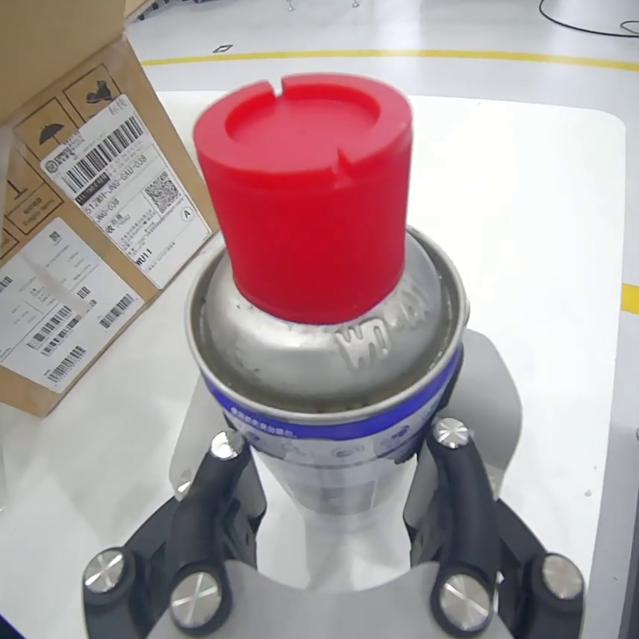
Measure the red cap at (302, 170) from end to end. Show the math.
True span ~ 4.3 cm
Edge pixels: (302, 75), (302, 322)
Span in the image = 322 - 75 = 247 px
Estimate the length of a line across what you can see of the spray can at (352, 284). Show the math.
True span ~ 6.3 cm
Edge pixels: (188, 333), (446, 257)
Span in the image = sqrt((446 - 188)**2 + (333 - 257)**2) = 269 px
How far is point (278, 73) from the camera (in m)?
1.985
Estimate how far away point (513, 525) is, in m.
0.080
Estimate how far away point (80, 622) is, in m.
0.208
